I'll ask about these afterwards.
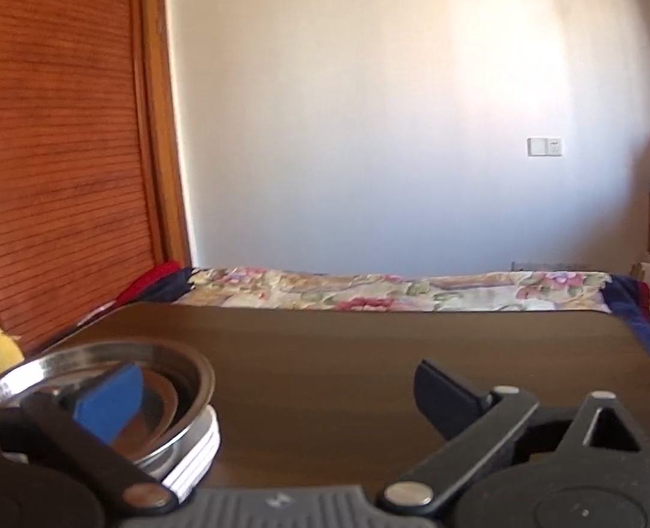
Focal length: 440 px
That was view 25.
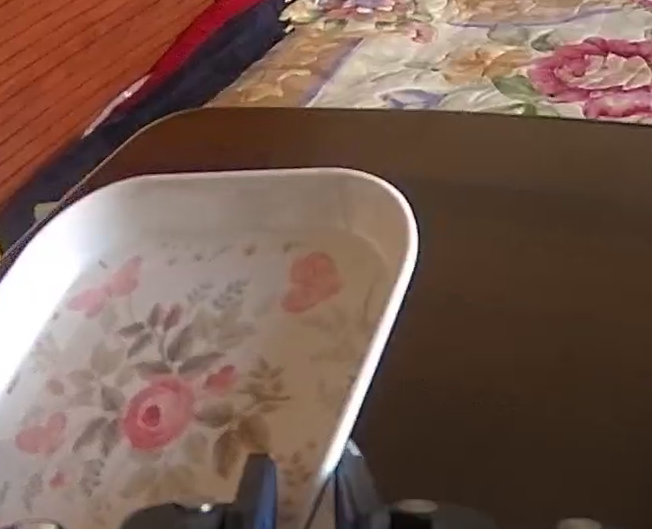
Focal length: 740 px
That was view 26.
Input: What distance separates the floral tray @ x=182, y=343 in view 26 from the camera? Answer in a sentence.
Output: That's 0.19 meters.
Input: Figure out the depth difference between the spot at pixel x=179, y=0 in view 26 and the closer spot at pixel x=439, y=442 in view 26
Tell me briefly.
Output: 0.95 meters.
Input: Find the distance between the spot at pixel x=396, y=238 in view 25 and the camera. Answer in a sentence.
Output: The camera is 2.16 meters from the spot at pixel x=396, y=238 in view 25.
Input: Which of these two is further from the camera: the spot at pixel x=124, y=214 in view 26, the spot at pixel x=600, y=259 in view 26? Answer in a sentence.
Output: The farther one is the spot at pixel x=600, y=259 in view 26.
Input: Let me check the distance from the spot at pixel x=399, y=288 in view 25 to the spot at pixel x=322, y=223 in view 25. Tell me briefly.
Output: Close to 0.93 meters.
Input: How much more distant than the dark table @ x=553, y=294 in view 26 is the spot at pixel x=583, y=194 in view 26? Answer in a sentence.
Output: That's about 0.05 meters.
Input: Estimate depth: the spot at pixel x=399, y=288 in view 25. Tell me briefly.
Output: 1.39 meters or so.
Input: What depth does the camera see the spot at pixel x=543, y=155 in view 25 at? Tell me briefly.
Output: Close to 1.86 meters.
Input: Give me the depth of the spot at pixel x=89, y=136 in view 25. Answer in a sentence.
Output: I'd estimate 1.09 meters.
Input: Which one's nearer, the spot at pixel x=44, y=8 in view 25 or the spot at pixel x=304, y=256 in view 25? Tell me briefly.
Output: Looks like the spot at pixel x=44, y=8 in view 25.
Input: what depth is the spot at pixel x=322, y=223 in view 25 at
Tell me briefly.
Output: 2.24 meters or so.
